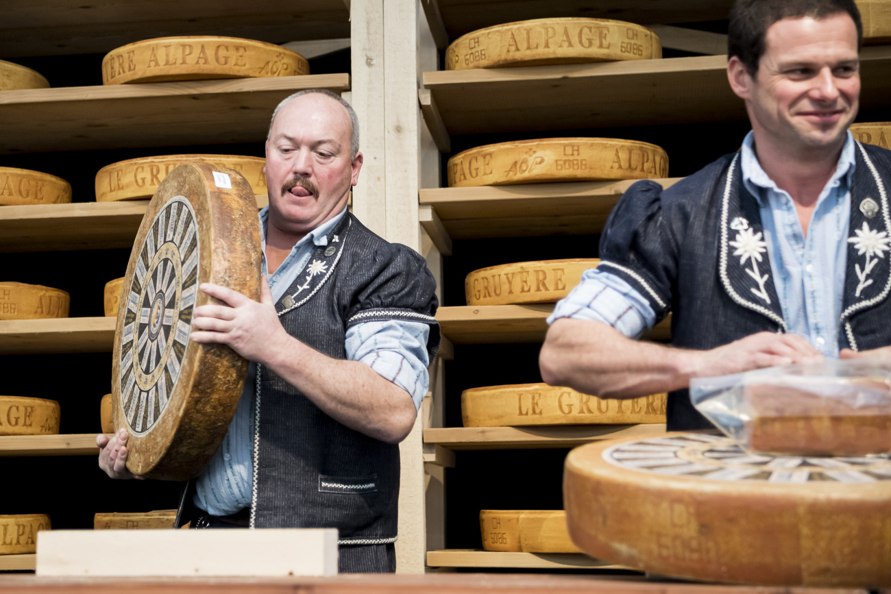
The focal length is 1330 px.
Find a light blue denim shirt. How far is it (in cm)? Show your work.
Position in the image: (786, 252)
Endpoints: (548, 321), (847, 231)
Size in the image = sqrt((847 - 548)**2 + (321 - 231)**2) = 312 px
Actual size ~ 50.6 cm
Distance = focal length * actual size / size in the image = 1330 * 50.6 / 312 = 215.7 cm
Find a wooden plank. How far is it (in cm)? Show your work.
Position in the image: (534, 436)
Endpoints: (424, 439), (665, 430)
Size in the image = sqrt((665 - 424)**2 + (439 - 430)**2) = 241 px
Actual size ~ 58.6 cm
Distance = focal length * actual size / size in the image = 1330 * 58.6 / 241 = 323.4 cm
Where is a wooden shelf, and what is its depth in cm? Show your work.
Position in the image: (528, 207)
Endpoints: (422, 204), (679, 179)
Size in the image = sqrt((679 - 422)**2 + (204 - 179)**2) = 258 px
Actual size ~ 66.0 cm
Distance = focal length * actual size / size in the image = 1330 * 66.0 / 258 = 340.2 cm
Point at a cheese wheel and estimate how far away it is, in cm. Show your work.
Position in the image: (160, 320)
Endpoints: (157, 475), (208, 166)
Size in the image = sqrt((208 - 157)**2 + (475 - 166)**2) = 313 px
Actual size ~ 54.6 cm
Distance = focal length * actual size / size in the image = 1330 * 54.6 / 313 = 232.0 cm
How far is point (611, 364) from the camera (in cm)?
207.9
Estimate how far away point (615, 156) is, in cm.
322.9
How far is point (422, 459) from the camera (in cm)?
322.0
